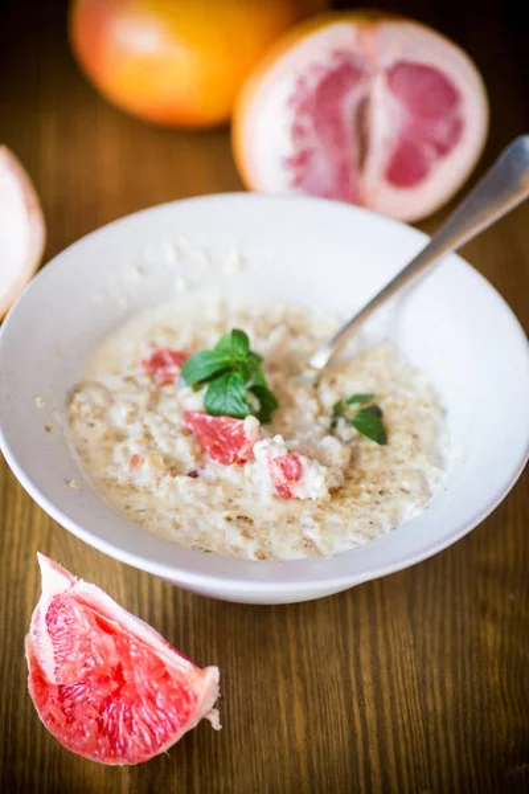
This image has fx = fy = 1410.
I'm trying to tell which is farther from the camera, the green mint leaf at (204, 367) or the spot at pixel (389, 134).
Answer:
The spot at pixel (389, 134).
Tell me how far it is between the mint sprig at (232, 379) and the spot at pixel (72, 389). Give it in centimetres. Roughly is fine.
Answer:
About 7 cm.
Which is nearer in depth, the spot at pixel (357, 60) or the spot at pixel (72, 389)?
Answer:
The spot at pixel (72, 389).
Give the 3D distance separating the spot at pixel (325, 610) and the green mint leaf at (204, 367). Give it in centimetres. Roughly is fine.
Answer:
About 10 cm.
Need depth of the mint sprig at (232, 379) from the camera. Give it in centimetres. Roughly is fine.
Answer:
About 54 cm.
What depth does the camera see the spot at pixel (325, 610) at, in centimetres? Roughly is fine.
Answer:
About 54 cm.
